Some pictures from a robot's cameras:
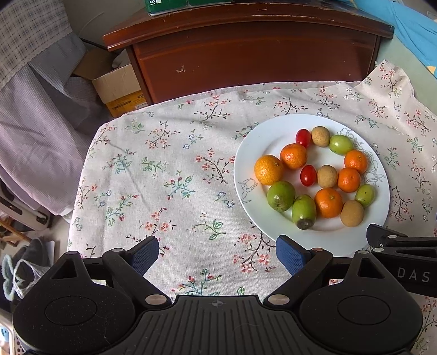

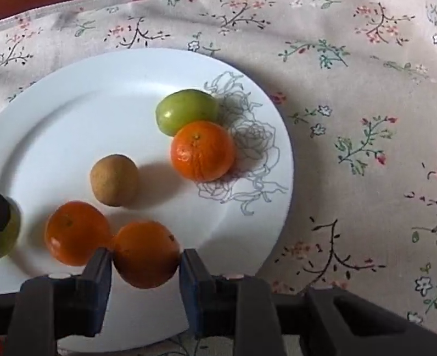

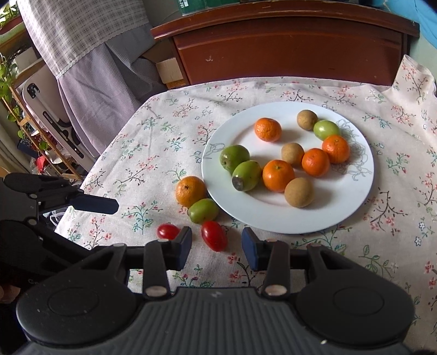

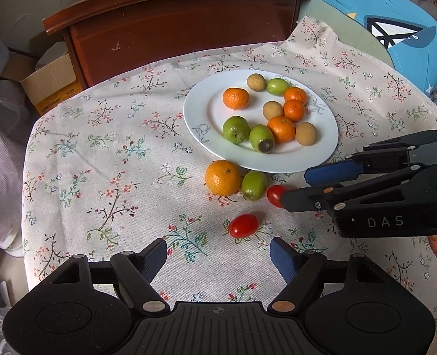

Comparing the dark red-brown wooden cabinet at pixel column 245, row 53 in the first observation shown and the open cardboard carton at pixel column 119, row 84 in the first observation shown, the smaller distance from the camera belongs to the dark red-brown wooden cabinet.
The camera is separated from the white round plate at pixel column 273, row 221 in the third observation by one hundred seventy-five millimetres.
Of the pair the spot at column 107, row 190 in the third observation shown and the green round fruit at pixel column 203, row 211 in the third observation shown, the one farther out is the spot at column 107, row 190 in the third observation shown.
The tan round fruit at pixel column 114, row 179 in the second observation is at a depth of two hundred five millimetres.
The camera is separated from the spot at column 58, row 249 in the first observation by five hundred seventy-three millimetres.
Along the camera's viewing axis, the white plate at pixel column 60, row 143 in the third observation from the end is two hundred forty-nine millimetres out.
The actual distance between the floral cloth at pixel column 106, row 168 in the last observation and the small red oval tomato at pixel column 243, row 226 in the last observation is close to one hundred sixty-seven millimetres.
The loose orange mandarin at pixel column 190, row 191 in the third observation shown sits two hundred eight millimetres from the camera.
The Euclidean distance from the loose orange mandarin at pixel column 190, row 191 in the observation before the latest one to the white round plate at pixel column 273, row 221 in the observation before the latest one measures eighty-eight millimetres.
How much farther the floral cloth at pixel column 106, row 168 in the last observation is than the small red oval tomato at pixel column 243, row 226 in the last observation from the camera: forty-nine millimetres.
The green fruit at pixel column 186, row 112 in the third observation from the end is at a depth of two hundred twenty-three millimetres.
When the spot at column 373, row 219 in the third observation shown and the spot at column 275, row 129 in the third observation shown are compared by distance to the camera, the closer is the spot at column 373, row 219 in the third observation shown.
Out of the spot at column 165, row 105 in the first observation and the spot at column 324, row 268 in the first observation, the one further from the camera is the spot at column 165, row 105 in the first observation.
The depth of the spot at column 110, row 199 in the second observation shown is two hundred six millimetres.
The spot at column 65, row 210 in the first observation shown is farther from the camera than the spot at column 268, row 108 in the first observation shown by one hundred eighty-eight millimetres.
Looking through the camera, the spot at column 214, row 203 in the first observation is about two hundred thirty-five millimetres away.
